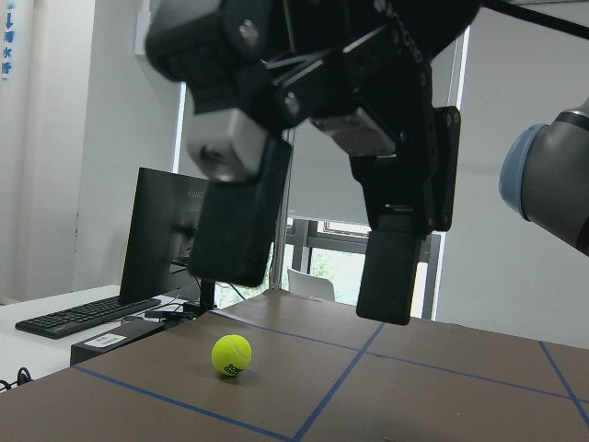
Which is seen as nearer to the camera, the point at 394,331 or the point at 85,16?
the point at 394,331

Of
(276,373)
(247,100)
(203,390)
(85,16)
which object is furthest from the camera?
(85,16)

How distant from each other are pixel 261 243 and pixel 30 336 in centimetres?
115.8

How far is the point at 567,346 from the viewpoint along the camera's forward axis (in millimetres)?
1117

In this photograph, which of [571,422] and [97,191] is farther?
[97,191]

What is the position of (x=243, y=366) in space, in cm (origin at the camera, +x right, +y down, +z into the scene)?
(-8.7, 24.4, 72.3)

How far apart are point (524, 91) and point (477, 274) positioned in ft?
3.201

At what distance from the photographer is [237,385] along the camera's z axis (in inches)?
27.48

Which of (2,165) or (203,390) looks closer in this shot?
(203,390)

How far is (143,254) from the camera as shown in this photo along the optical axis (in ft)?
3.314

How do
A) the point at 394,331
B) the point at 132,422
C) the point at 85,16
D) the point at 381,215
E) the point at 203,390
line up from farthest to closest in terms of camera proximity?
the point at 85,16 > the point at 394,331 > the point at 203,390 > the point at 132,422 > the point at 381,215

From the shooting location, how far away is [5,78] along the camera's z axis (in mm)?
2149

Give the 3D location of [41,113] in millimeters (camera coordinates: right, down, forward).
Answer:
(-1305, -563, 2199)

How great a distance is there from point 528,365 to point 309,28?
1.035 meters

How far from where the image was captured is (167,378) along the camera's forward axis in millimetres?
694

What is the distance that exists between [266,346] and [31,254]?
190.2 centimetres

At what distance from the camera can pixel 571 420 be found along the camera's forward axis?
697 mm

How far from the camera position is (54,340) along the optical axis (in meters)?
1.047

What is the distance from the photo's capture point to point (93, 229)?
2.272 meters

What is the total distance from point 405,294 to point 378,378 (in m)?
0.642

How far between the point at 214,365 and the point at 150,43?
68.3 cm

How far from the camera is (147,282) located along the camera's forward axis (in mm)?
1046

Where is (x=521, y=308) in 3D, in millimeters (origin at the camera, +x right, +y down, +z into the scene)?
(1161, 436, 2185)
